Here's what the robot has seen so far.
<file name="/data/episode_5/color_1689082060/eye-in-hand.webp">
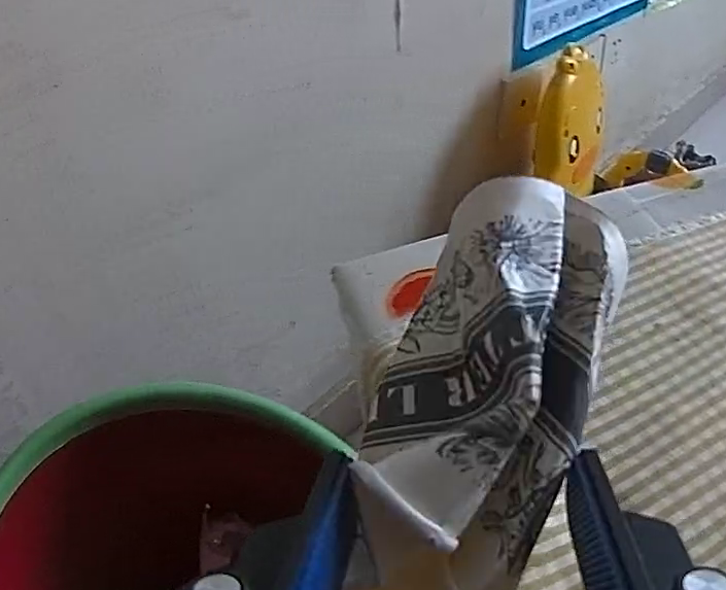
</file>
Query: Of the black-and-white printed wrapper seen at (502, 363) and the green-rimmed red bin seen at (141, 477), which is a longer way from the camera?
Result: The green-rimmed red bin
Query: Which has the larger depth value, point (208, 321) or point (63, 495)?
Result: Point (208, 321)
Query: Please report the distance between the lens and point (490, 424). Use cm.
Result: 10.0 cm
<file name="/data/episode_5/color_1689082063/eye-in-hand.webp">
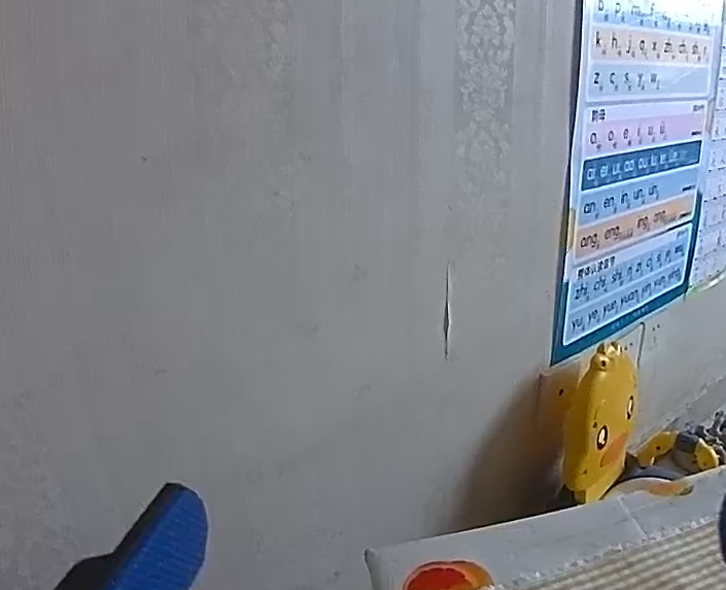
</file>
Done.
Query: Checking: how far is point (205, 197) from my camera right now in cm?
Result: 48.2 cm
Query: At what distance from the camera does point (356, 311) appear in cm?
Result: 61.3 cm
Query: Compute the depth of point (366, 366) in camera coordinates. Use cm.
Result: 64.5 cm
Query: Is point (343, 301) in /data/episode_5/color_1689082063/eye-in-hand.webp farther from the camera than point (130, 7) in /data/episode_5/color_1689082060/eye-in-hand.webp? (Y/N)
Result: Y
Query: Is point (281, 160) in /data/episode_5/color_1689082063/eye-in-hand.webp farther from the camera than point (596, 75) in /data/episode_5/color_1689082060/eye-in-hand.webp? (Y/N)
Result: N
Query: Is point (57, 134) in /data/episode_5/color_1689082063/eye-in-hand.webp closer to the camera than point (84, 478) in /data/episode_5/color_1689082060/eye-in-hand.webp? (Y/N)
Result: N
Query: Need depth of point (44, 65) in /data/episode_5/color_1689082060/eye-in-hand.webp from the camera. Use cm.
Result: 35.0 cm
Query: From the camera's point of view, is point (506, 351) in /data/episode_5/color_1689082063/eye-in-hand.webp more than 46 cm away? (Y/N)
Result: Y
